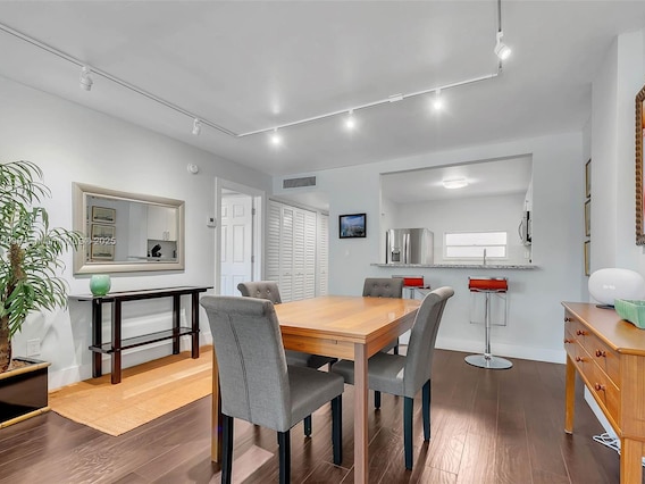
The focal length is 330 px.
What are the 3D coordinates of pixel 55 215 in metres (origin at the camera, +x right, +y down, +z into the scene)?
(-2.25, -0.23, 2.88)

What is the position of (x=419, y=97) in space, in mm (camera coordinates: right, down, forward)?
(808, -1198, 2717)

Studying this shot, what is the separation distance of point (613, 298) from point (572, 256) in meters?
2.10

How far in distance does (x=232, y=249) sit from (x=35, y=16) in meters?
3.72

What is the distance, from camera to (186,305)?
4.02 metres

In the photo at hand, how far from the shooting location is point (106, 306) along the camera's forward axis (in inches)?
128

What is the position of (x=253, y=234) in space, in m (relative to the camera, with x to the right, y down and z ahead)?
(-1.06, -0.12, 5.22)

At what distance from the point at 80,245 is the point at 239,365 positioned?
2.37 metres

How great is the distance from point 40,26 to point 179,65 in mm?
749

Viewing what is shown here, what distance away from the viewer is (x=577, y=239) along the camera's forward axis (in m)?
3.46

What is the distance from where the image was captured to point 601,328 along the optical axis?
50.7 inches

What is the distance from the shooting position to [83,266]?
121 inches

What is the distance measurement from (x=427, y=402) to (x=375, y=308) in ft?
2.17

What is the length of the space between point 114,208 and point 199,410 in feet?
6.95

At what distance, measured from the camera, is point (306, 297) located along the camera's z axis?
6786mm

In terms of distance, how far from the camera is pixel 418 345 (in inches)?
70.1

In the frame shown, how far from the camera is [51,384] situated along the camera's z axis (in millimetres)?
2866

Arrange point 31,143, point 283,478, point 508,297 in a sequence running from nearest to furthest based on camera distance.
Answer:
point 283,478 < point 31,143 < point 508,297

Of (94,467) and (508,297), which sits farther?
(508,297)

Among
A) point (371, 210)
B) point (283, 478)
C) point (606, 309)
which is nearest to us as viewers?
point (283, 478)

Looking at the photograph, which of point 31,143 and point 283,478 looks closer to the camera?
point 283,478

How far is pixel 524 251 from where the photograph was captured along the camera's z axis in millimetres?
6335

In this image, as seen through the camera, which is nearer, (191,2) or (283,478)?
(283,478)
